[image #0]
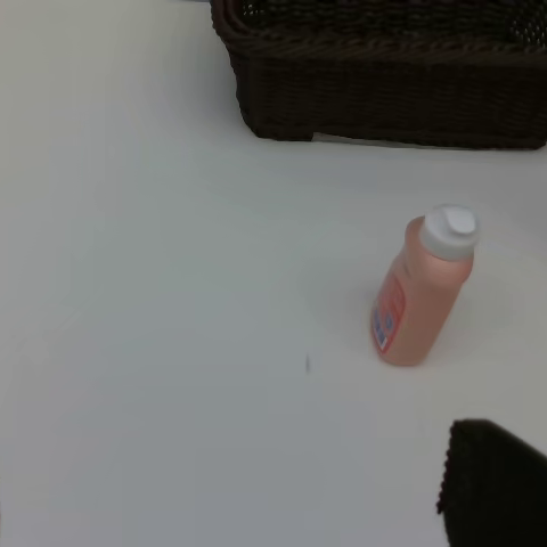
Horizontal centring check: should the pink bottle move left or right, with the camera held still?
Left
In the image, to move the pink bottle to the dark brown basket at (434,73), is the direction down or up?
Up
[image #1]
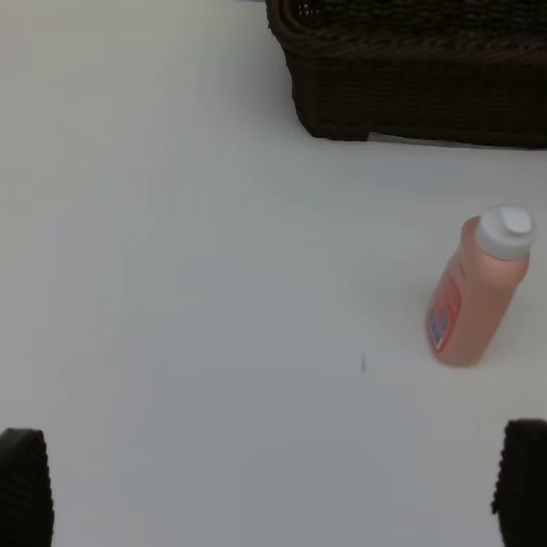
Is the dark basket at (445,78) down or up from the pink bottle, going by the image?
Up
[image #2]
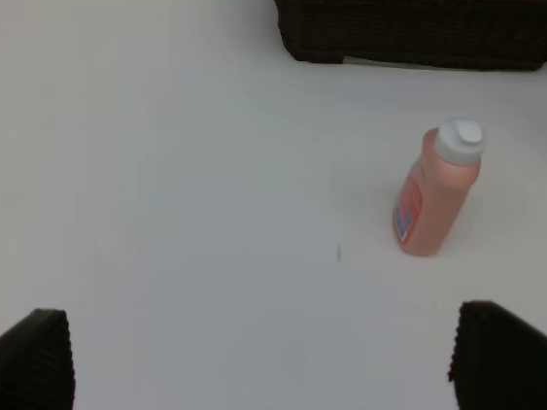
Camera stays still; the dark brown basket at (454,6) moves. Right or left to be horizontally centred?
Left
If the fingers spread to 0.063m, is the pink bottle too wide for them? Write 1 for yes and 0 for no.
0
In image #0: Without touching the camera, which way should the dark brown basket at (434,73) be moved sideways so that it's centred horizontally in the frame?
Left
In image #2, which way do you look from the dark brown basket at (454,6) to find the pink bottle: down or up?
Down
